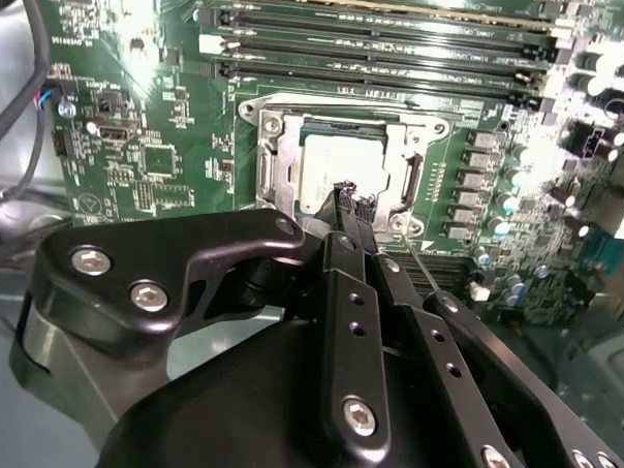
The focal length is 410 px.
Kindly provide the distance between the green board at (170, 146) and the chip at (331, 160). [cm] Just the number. 8.1
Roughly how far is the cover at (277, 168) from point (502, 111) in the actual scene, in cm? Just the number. 11.4
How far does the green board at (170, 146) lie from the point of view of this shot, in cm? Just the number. 20.6
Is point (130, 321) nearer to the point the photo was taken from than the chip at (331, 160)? Yes.
